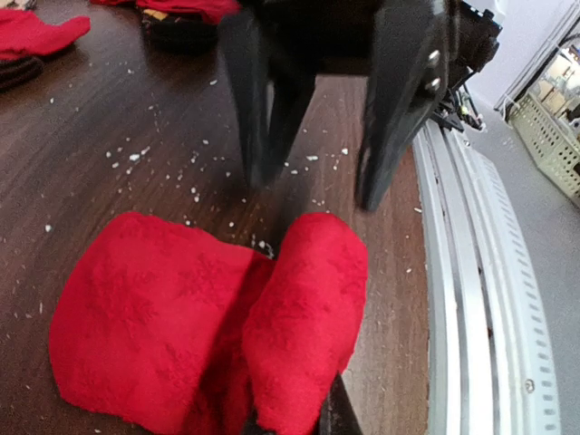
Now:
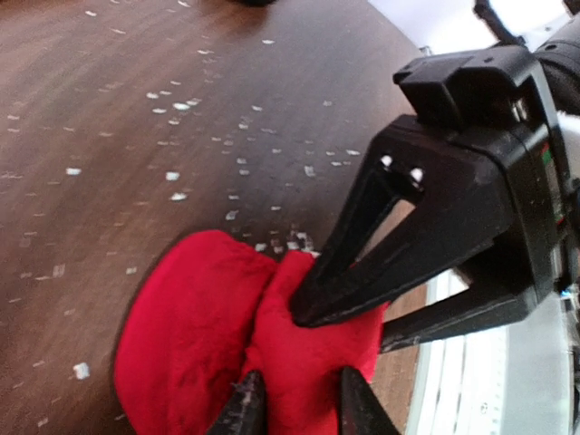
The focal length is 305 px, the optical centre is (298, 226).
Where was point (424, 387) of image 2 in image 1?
[444, 375]
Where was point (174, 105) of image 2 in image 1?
[129, 157]
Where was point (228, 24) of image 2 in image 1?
[175, 77]
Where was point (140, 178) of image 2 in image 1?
[104, 222]
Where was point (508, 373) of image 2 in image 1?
[553, 340]
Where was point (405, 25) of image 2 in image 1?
hidden
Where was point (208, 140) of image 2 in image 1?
[163, 179]
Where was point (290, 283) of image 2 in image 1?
moved
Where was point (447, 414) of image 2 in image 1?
[482, 400]
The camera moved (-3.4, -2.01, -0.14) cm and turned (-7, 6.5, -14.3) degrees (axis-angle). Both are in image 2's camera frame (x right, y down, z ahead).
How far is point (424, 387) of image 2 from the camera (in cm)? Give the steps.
Match in image 1: (444, 375)
Lens distortion: too large to triangulate
Depth by eye ~ 15.5 cm
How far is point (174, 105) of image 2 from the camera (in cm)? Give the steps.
Match in image 1: (129, 157)
Lens distortion: too large to triangulate
Depth by eye ~ 13.1 cm
